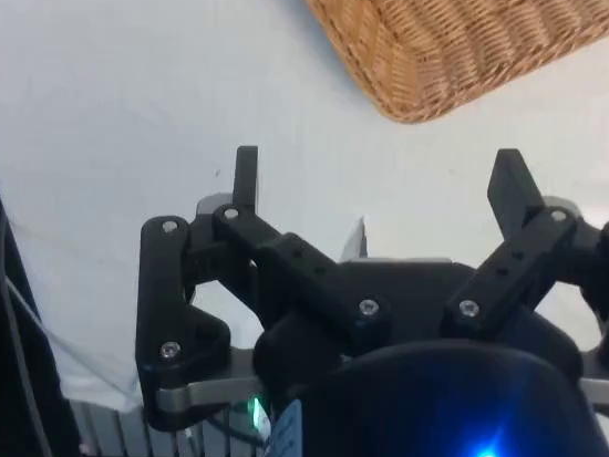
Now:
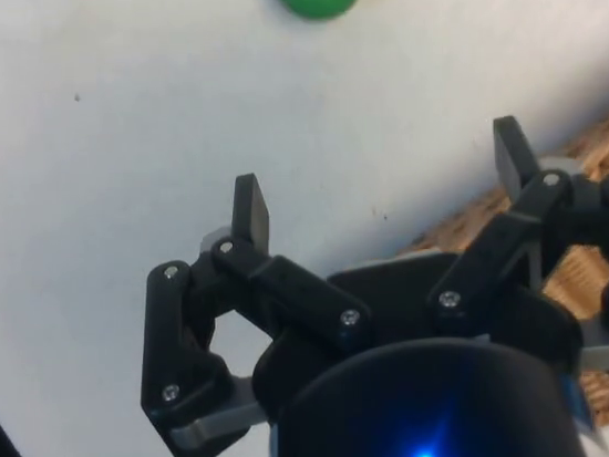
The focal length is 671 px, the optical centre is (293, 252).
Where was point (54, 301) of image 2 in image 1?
out of view
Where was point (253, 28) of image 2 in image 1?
out of view
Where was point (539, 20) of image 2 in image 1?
out of view
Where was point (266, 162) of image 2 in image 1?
out of view
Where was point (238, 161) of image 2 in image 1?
out of view
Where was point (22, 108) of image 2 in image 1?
out of view
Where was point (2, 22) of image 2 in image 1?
out of view
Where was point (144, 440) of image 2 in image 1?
[85, 76]
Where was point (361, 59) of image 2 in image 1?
out of view
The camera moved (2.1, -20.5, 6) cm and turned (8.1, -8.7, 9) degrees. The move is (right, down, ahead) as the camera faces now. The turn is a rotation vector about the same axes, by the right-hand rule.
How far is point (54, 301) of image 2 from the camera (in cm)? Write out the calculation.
In image 1: out of view, so can't triangulate
Depth by eye ≈ 48.1 cm
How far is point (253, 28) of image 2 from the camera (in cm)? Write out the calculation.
In image 1: out of view, so can't triangulate
Depth by eye ≈ 35.9 cm
